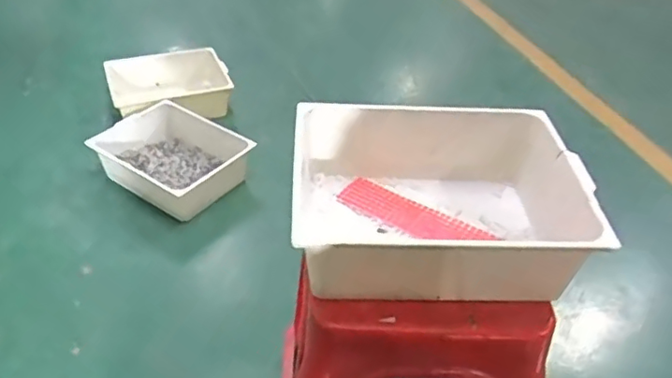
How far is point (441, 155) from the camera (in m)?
0.71
